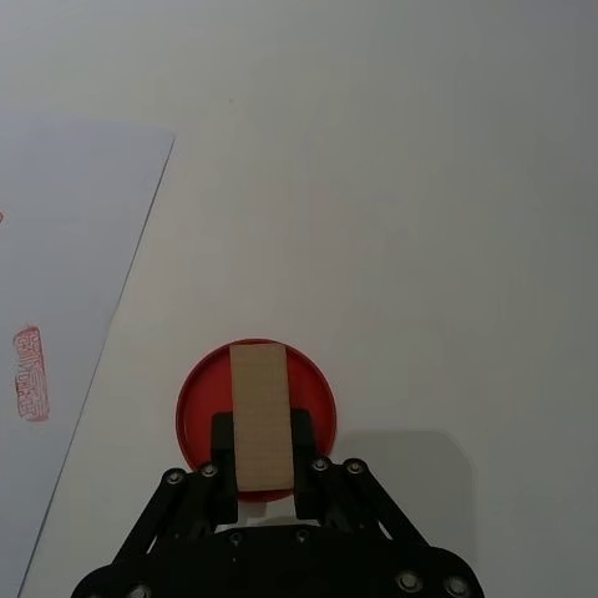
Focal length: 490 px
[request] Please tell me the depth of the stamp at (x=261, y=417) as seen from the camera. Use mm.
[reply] The stamp at (x=261, y=417) sits about 157 mm away.
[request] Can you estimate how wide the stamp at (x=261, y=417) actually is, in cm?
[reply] I'd say 1.8 cm.
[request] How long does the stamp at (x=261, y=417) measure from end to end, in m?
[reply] I make the stamp at (x=261, y=417) about 0.045 m.
